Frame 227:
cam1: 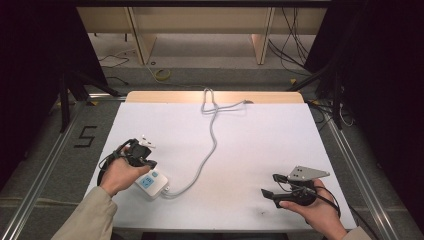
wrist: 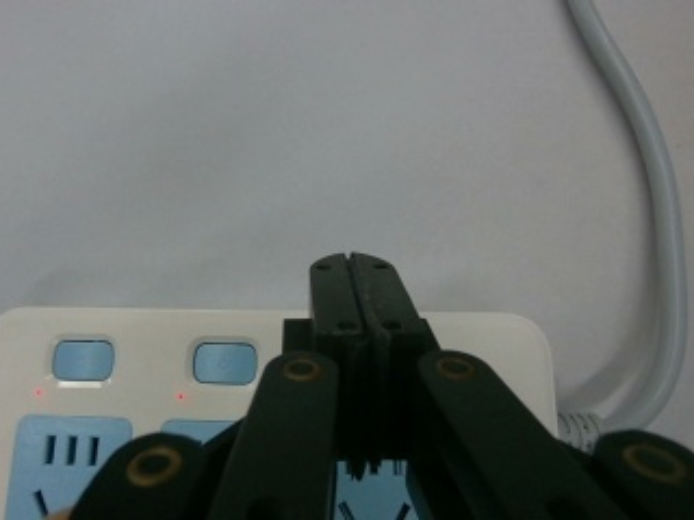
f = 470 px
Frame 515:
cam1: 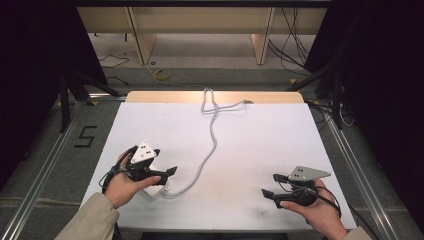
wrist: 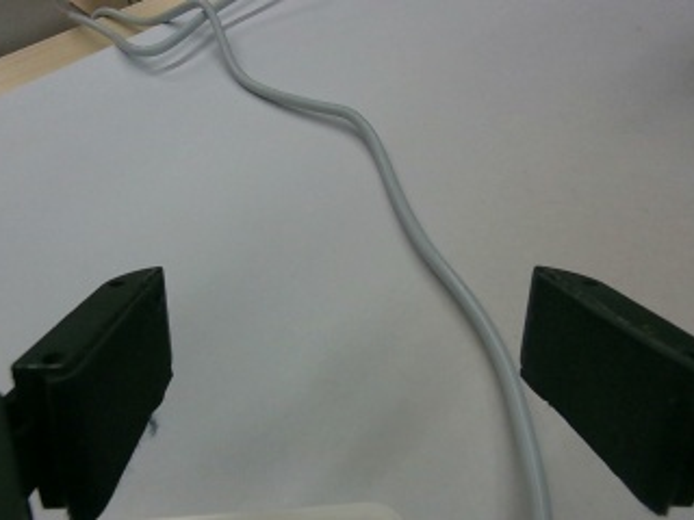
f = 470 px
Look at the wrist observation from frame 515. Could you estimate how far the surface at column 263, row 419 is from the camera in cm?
18.4cm
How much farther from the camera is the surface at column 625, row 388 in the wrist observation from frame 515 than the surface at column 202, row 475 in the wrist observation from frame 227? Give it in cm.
2.3cm
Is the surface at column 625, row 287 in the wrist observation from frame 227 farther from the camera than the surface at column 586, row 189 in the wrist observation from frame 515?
no
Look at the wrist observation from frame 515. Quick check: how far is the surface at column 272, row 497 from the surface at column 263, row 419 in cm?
2.9cm
